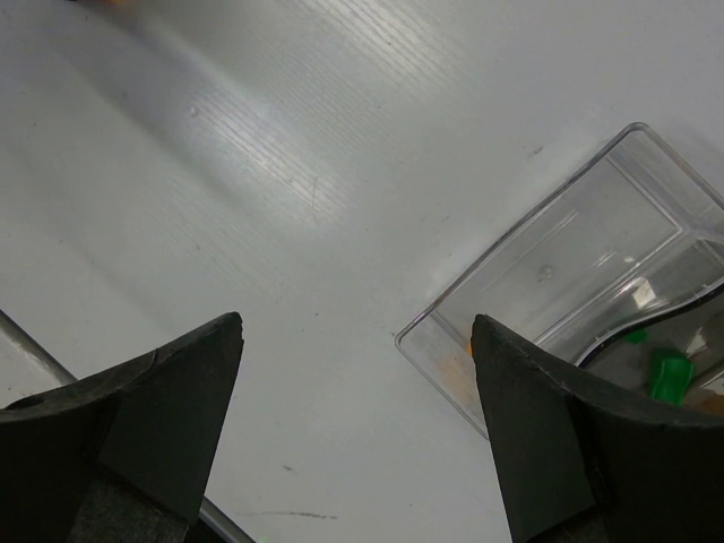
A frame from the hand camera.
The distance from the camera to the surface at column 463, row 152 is 27.4 centimeters.
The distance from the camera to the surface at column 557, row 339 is 28.5 centimeters.
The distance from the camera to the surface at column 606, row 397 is 7.9 centimeters.
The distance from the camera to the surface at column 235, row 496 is 39.3 centimeters.
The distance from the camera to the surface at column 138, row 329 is 37.7 centimeters.
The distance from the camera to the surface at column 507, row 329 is 12.3 centimeters.
